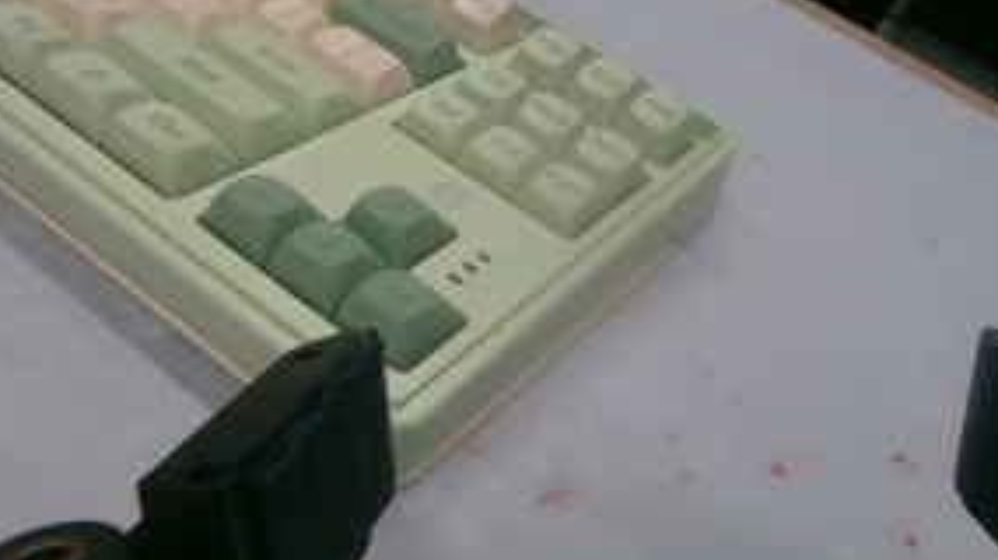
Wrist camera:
Question: How far back from the lens is the Ctrl key located at (159, 145) (centimeters)? Answer in JSON.
Answer: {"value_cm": 15.8}

Question: the Ctrl key located at (159, 145), width
[centimeters] Answer in JSON.
Answer: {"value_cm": 2.2}

Question: Distance of the Ctrl key located at (159, 145) relative to the keyboard located at (334, 148) (centimeters)? Answer in JSON.
Answer: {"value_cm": 3.7}

